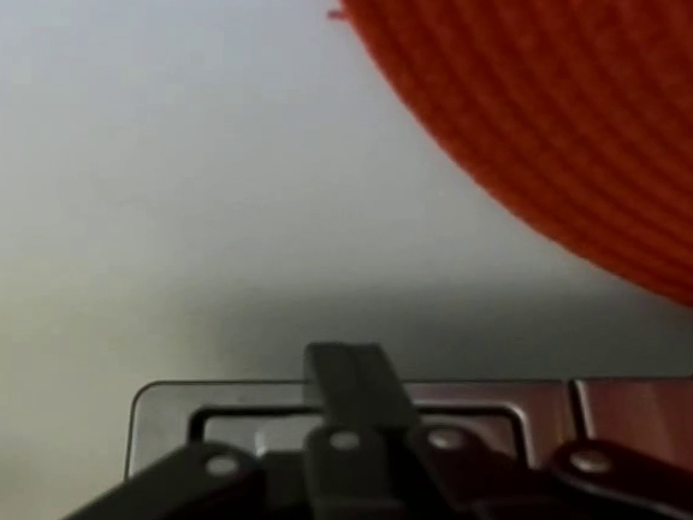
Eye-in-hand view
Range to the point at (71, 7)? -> ~13.1 centimeters
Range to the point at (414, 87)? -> ~14.6 centimeters
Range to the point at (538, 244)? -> ~18.9 centimeters
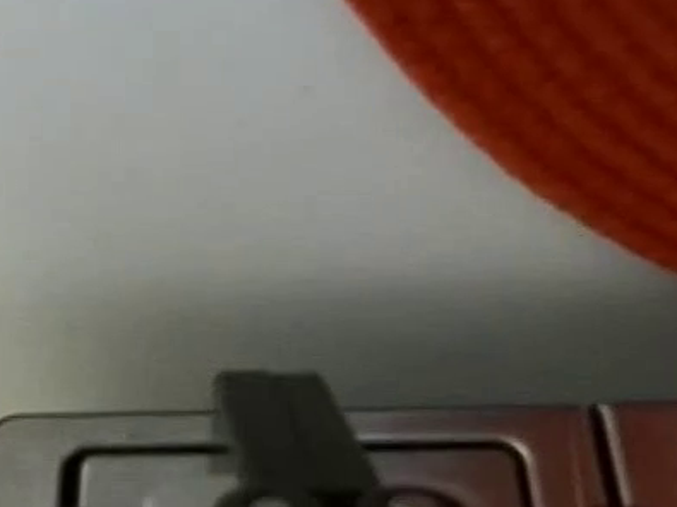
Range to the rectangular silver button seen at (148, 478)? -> ~17.9 centimeters
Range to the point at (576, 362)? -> ~23.1 centimeters
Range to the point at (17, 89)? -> ~16.4 centimeters
